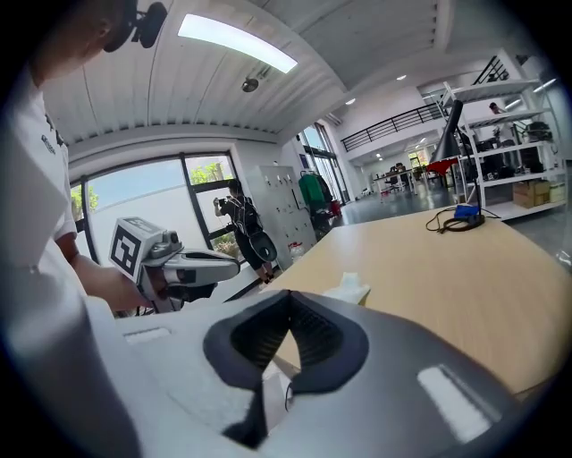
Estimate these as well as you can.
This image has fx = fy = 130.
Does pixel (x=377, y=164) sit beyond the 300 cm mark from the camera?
Yes
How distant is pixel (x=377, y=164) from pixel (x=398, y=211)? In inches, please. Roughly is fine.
Around 147 in
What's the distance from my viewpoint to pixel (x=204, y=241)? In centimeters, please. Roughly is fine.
Around 191 cm
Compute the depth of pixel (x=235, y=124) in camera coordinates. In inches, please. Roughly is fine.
Around 81 in
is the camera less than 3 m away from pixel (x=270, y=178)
Yes
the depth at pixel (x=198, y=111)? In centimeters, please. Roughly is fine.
Around 138 cm
